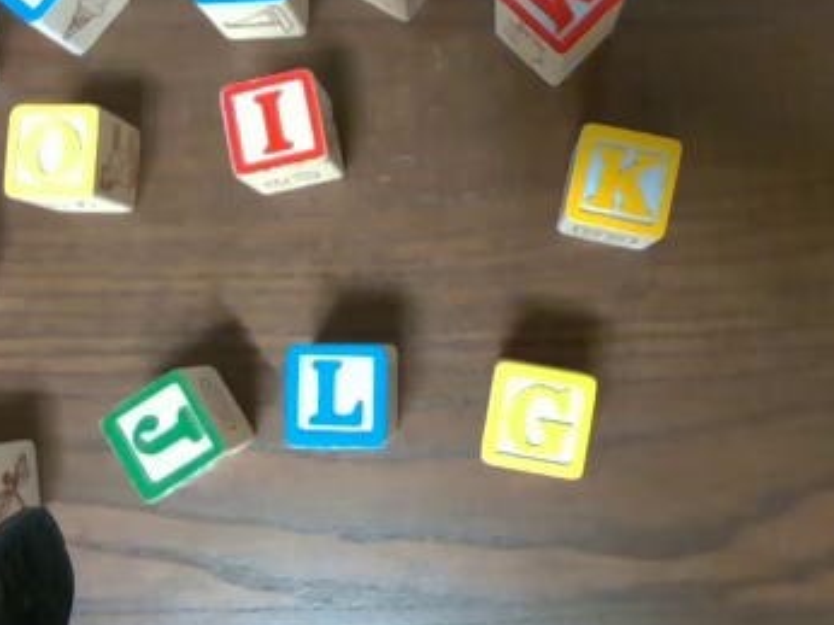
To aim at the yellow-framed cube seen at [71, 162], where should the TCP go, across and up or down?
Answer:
You'd go 11.7cm left and 0.0cm up.
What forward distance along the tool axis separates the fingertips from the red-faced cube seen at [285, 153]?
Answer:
Estimated 16.2cm.
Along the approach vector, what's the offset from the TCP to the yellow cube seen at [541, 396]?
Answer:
12.2cm from the fingertips.
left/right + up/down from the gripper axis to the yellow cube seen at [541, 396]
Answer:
You'd move 2.9cm right and 5.7cm down.
